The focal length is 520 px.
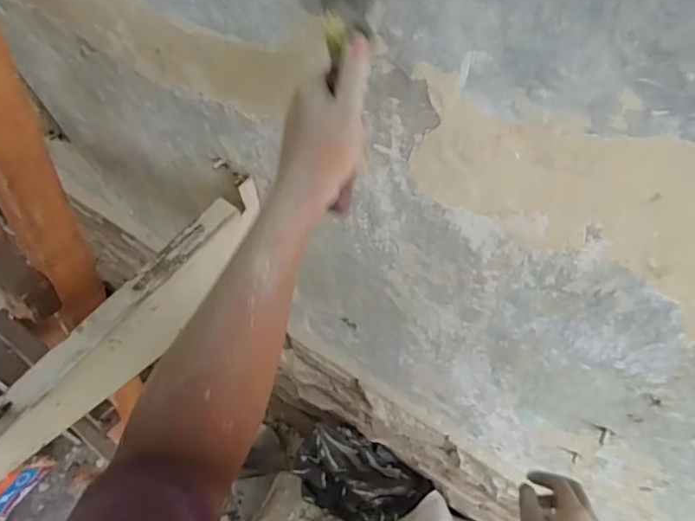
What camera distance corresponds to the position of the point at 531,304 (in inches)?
21.53

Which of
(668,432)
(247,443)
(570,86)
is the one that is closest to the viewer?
(570,86)

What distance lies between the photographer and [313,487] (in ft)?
4.512

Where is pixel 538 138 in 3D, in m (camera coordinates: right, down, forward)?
(0.141, -0.090, 0.374)

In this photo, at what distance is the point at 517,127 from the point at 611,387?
353 millimetres

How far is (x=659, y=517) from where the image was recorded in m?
0.746

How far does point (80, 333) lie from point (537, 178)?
55.6 cm

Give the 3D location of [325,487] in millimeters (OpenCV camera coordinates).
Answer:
(-56, 599, 1376)

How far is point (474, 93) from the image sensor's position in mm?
378

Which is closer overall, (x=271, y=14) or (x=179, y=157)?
(x=271, y=14)

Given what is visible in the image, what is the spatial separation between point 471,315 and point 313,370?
0.650 meters

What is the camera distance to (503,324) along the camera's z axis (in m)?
0.617

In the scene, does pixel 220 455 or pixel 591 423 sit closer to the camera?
pixel 220 455

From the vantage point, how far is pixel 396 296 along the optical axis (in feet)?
2.406

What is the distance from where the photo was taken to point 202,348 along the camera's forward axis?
1.135 feet

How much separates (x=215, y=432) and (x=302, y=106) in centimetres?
23.1

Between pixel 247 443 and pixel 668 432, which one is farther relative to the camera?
pixel 668 432

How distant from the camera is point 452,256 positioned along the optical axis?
576 millimetres

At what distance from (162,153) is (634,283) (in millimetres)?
739

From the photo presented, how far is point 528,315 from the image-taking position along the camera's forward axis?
56.8cm

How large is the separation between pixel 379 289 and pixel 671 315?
0.384m

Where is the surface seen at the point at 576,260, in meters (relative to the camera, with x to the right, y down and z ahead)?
(0.205, 0.000, 0.455)

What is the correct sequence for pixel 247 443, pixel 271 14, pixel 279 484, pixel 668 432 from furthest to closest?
pixel 279 484
pixel 668 432
pixel 271 14
pixel 247 443
